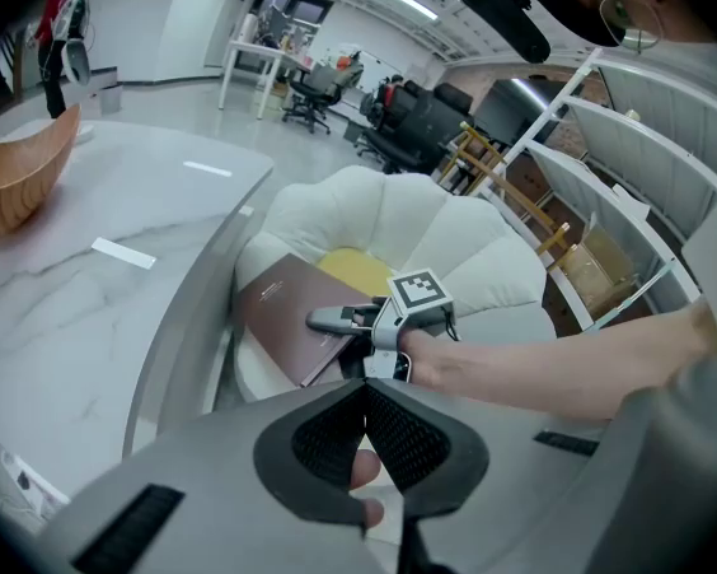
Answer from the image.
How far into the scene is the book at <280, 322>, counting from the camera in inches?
10.5
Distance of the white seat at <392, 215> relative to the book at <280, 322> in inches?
18.2
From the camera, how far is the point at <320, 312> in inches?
9.6
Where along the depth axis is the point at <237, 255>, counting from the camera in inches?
13.8
